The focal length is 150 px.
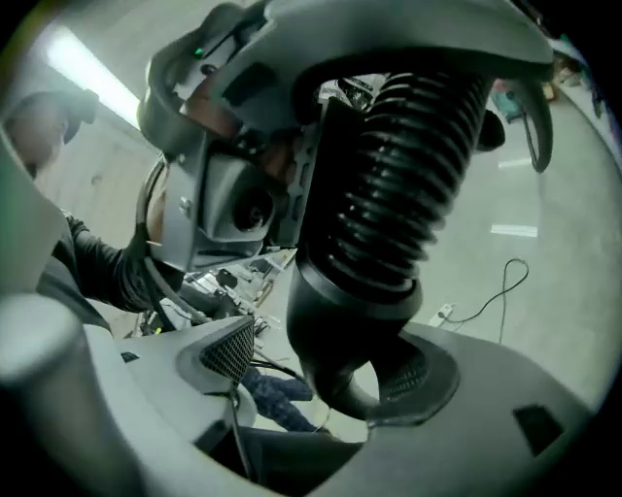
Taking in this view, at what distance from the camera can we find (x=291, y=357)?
148.4 cm

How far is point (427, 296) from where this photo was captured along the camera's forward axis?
2.535 ft

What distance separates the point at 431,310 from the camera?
69.7 cm

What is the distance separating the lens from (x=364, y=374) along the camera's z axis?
749 mm

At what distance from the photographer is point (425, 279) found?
2.816ft

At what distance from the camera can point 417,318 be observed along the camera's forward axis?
739mm

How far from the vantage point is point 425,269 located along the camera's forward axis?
35.44 inches

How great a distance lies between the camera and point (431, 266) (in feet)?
2.86

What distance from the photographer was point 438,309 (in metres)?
0.66
